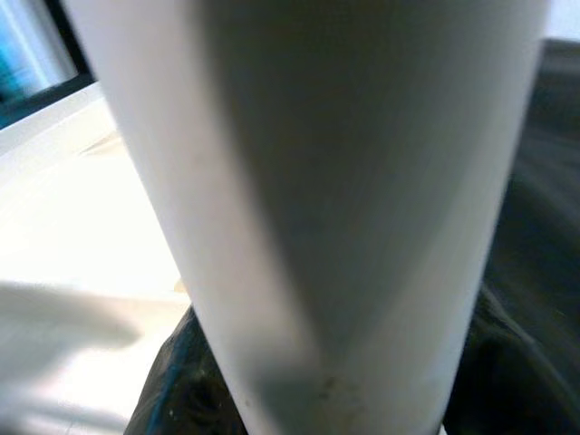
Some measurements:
- Would you say the point at (x=207, y=153) lies more than 10 centimetres from where the camera is?
- no
- How far from the white leg at pixel (x=335, y=200) is the point at (x=230, y=396)?
- approx. 3.9 centimetres
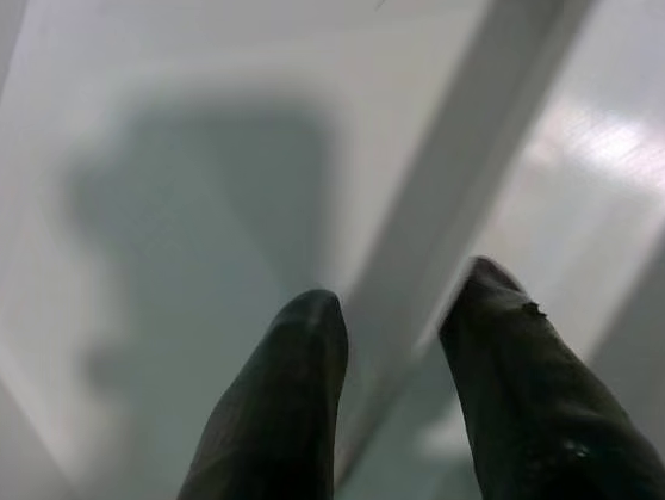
- Would you say the point at (x=253, y=110) lies more than 7 centimetres from where the camera is?
- yes
- How far from the point at (x=253, y=110) is the point at (x=392, y=201)?
- approx. 4.3 centimetres
